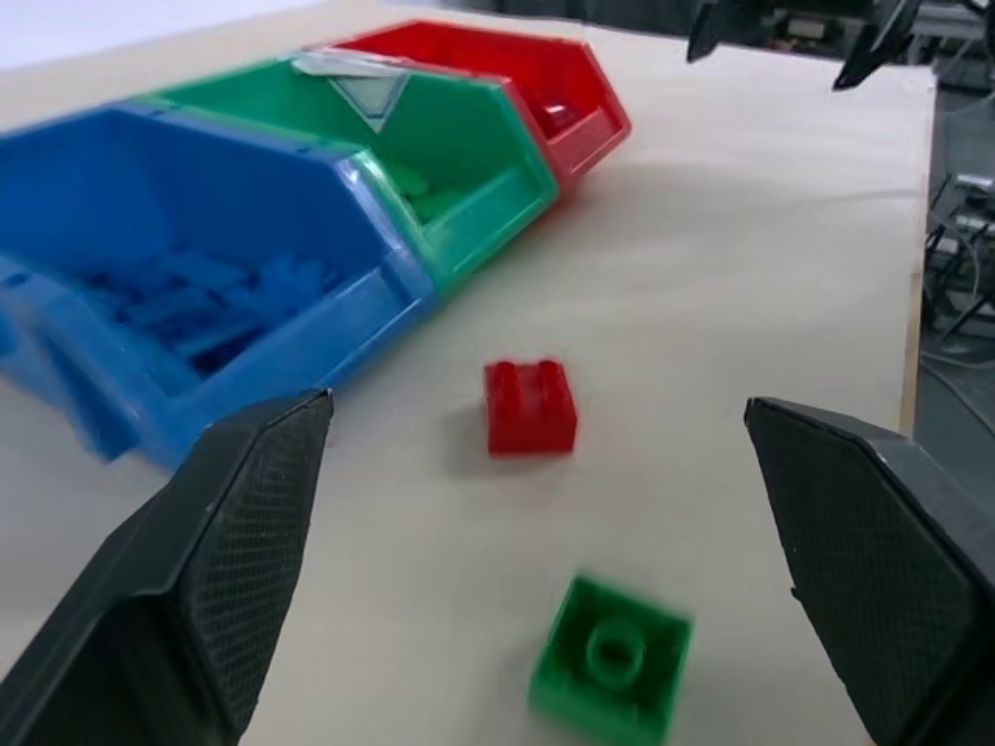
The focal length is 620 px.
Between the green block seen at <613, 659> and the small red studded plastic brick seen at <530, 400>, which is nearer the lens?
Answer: green block
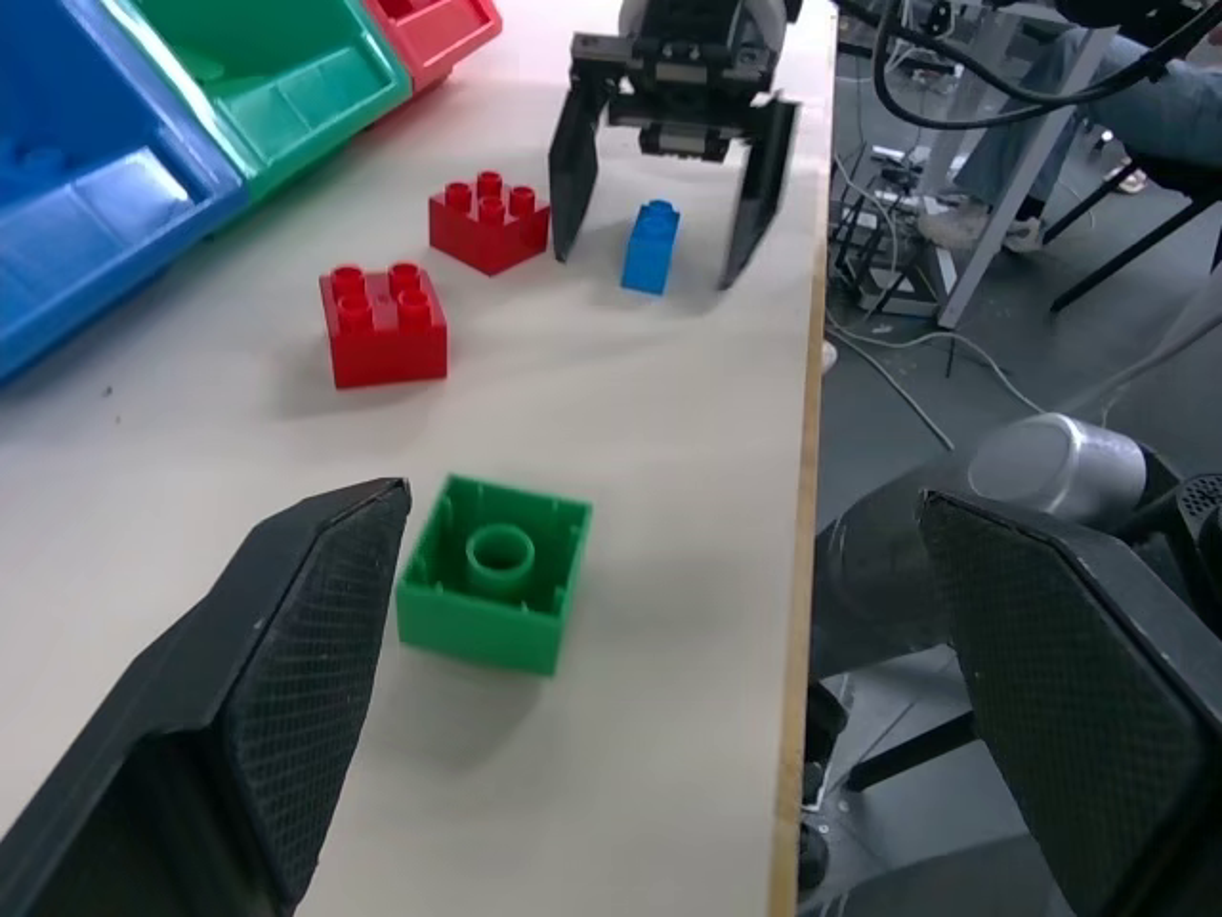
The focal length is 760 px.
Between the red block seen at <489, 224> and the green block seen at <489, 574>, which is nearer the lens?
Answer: green block
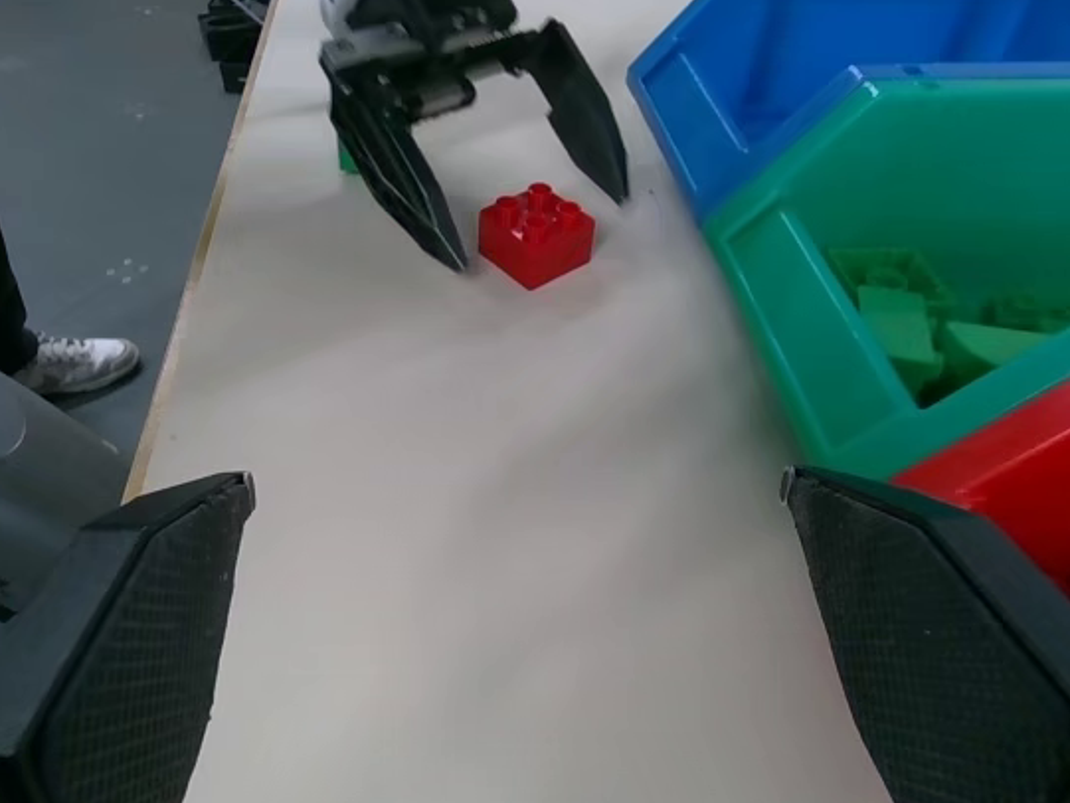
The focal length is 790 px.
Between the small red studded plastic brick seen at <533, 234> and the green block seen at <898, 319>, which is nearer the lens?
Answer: green block
